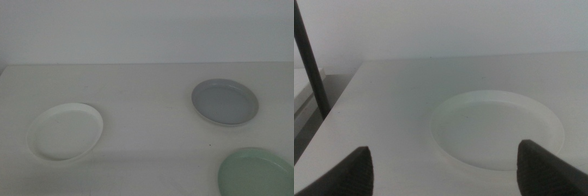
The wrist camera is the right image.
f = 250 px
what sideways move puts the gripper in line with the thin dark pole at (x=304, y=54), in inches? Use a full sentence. Laterally, the thin dark pole at (x=304, y=54) lies away from the gripper tips by 8.3 in left.
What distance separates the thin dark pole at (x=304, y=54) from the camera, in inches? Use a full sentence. The estimated depth of the thin dark pole at (x=304, y=54) from the camera is 15.2 in.
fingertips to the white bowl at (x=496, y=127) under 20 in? yes
